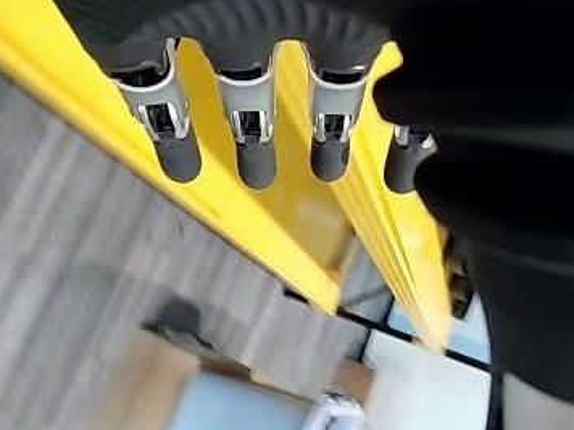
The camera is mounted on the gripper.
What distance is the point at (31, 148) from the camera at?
662 mm or so.
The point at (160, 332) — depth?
It's roughly 958 mm from the lens.
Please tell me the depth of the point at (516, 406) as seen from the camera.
72 mm.
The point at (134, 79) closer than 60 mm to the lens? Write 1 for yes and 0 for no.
0
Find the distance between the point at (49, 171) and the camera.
The camera is 692 mm from the point at (49, 171).
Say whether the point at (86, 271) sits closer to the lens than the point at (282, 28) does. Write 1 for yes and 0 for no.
0
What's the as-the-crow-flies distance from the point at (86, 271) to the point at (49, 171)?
The distance is about 174 mm.
